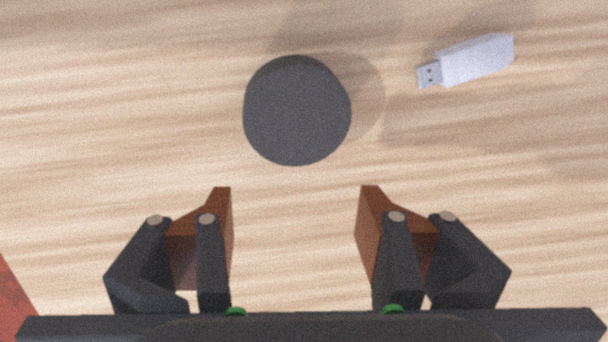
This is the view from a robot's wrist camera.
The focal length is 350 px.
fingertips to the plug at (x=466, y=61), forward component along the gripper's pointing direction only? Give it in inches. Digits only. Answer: 2.9
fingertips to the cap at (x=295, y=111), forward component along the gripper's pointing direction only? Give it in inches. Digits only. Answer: 2.3
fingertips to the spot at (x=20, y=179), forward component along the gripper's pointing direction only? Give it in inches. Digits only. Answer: 2.9
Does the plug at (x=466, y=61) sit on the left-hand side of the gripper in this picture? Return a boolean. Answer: False
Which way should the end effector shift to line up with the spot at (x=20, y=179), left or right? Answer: left
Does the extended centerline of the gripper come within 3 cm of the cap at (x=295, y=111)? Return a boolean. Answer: True
